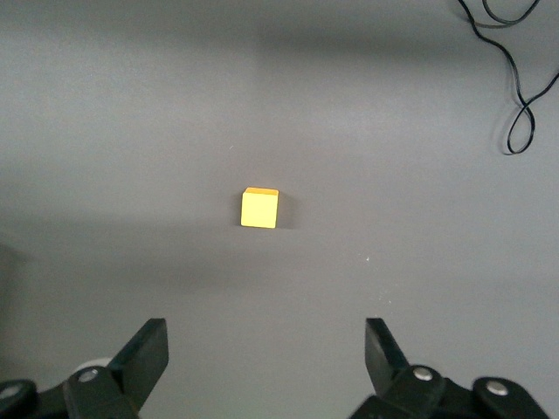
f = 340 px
<question>Give the pixel coordinates of the block. Not visible? Then just say "can't see it".</question>
<answer>(259, 209)</answer>
<question>Say the depth of point (134, 263). Measure in centimeters.</question>
<answer>56.8 centimeters</answer>
